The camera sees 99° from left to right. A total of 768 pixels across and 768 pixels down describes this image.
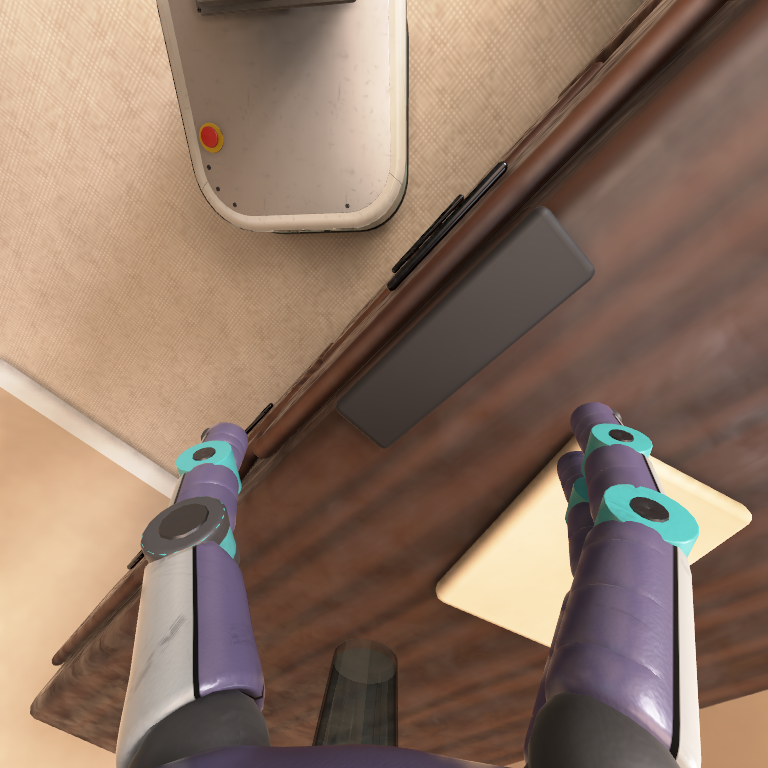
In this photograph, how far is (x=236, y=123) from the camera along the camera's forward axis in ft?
2.02

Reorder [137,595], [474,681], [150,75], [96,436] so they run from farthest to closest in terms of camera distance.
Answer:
1. [96,436]
2. [150,75]
3. [137,595]
4. [474,681]

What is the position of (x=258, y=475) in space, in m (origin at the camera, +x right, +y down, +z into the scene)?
(-0.119, 0.087, 0.307)

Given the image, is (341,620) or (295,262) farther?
(295,262)

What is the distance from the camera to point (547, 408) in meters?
0.22

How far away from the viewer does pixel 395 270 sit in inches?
24.75

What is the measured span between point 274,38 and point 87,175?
0.71 m

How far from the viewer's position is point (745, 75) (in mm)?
145

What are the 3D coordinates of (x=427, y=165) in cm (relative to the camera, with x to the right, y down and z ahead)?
(11.0, -55.4, 82.2)

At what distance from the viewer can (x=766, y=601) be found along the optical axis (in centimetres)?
27.3

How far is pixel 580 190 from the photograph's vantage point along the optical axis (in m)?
0.17

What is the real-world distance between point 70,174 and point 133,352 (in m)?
0.52

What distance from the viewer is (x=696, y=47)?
0.532ft

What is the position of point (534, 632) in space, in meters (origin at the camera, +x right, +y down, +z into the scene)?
(0.133, 0.219, 0.286)

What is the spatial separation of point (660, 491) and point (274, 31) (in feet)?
2.73

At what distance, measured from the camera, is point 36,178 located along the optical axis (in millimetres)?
908

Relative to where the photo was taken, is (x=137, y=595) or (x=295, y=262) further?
(x=295, y=262)

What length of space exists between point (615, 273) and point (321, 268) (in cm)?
86.8

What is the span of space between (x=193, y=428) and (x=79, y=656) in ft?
2.83

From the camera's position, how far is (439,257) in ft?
0.77

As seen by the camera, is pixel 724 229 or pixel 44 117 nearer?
pixel 724 229

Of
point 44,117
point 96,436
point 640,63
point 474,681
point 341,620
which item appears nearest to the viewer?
point 640,63

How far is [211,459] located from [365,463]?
6.36 inches
